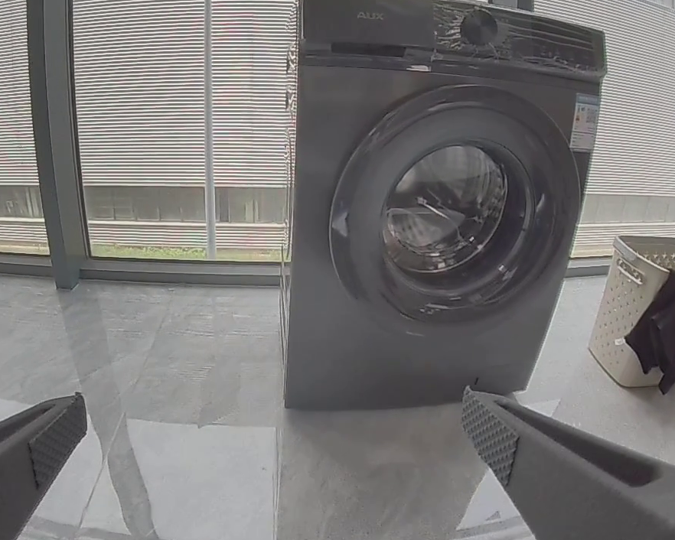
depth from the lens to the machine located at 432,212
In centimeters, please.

roughly 75.1 centimeters

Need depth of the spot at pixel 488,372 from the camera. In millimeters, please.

roughly 917 millimeters

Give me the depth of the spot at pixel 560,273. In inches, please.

roughly 32.7 inches

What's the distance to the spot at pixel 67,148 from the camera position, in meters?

roughly 1.073 meters

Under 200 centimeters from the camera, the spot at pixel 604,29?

yes

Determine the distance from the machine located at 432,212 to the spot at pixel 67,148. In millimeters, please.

roughly 1147 millimeters

